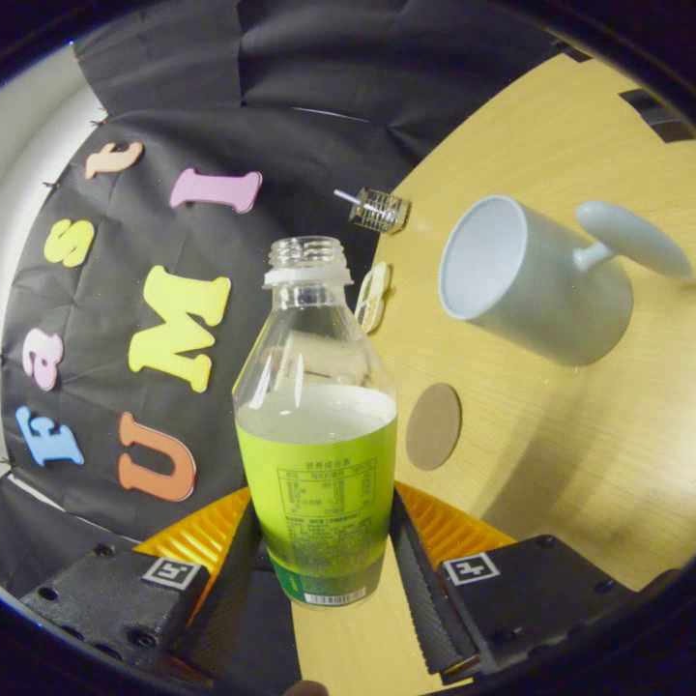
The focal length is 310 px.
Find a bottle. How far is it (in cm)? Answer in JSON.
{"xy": [315, 388], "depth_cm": 9.9}
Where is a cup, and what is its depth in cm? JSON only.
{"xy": [517, 288], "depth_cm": 10.0}
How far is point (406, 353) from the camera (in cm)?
44.8
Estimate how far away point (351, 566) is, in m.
0.10
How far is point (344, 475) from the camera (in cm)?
9.6
